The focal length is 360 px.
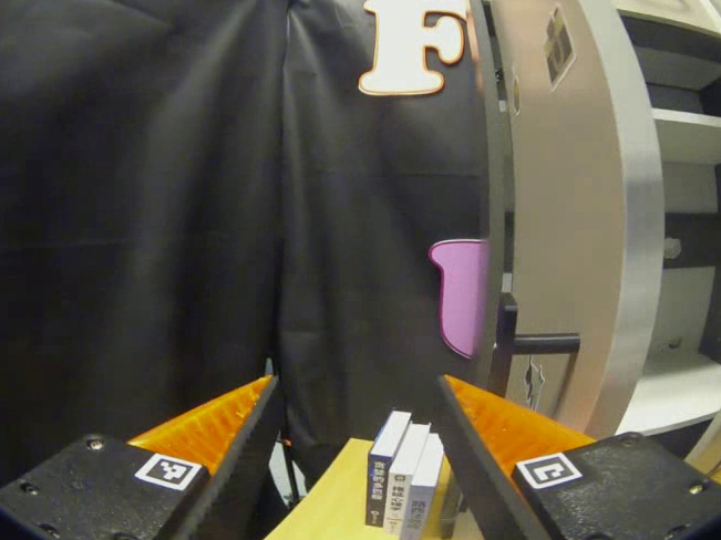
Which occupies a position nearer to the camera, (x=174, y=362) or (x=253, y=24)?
(x=174, y=362)

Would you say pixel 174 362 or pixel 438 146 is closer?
pixel 174 362

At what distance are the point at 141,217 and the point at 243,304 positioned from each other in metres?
0.27

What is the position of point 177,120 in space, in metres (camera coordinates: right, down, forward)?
(-0.275, -0.245, 0.431)

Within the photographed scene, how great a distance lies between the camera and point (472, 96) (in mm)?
603

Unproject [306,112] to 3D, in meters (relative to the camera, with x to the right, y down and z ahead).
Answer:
(-0.119, -0.384, 0.688)

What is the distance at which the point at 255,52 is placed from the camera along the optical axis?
56.8 centimetres

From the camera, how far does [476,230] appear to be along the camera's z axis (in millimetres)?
669

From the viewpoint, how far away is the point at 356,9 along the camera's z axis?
61.8cm

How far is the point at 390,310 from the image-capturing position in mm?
748

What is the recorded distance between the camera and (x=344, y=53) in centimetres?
64.9

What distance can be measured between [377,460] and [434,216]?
0.52 m

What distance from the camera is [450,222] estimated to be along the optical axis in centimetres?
68.0

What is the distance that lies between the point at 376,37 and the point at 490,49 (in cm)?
46.8

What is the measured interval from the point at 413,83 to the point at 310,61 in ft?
0.84

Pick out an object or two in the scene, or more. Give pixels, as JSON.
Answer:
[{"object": "cabinet", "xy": [683, 155]}, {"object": "dark bar handle", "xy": [539, 341]}]

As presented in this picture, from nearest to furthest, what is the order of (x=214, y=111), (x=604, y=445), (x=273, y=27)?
(x=604, y=445) → (x=214, y=111) → (x=273, y=27)

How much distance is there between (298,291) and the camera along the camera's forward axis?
72.4 cm
